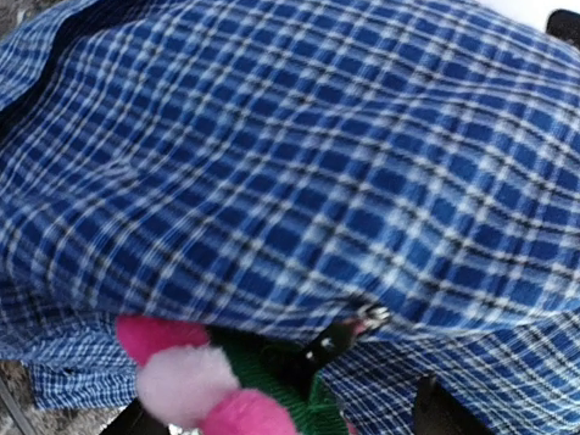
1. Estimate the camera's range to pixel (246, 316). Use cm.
Around 6.5 centimeters.
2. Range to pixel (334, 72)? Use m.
Roughly 0.078 meters.
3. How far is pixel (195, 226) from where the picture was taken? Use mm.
It's 69 millimeters away.
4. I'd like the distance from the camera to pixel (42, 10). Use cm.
It's about 26.3 centimeters away.
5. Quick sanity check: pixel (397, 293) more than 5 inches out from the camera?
No.
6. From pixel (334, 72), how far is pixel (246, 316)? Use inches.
Around 1.9 inches.
